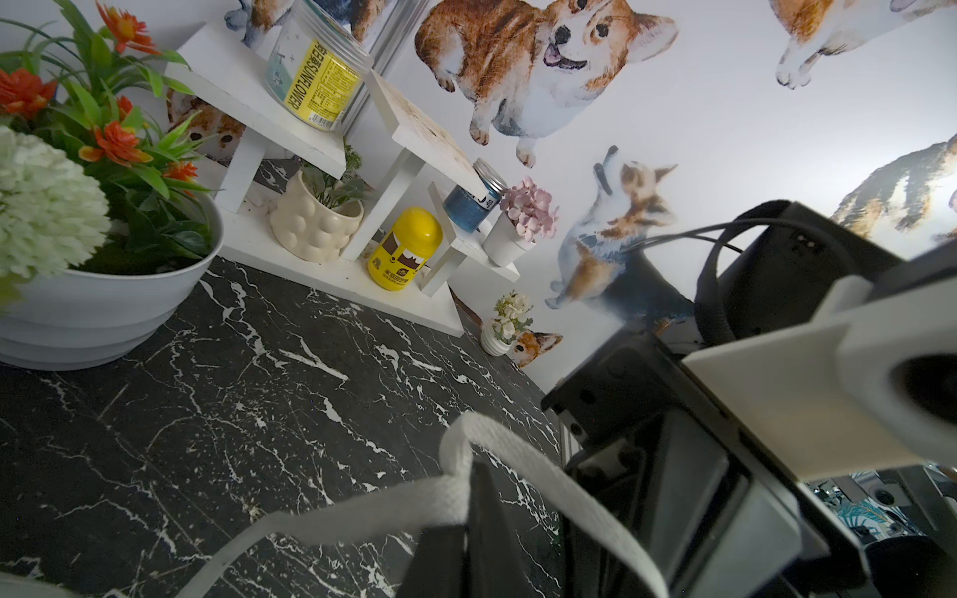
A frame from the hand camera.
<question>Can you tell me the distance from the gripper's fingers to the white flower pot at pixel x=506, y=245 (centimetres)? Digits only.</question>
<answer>41.6</answer>
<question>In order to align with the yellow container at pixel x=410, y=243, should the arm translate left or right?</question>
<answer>left</answer>
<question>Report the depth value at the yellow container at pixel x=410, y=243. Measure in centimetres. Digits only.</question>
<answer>49.0</answer>
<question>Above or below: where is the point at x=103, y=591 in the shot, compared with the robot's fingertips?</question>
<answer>below</answer>
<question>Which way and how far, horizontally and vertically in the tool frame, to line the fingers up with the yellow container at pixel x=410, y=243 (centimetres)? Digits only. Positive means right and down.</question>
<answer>[-8.4, 7.4]</answer>
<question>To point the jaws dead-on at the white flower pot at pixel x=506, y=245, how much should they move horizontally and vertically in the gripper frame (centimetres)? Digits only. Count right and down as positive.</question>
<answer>[5.7, 7.7]</answer>
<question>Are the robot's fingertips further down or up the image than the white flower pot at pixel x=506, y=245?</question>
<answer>down</answer>
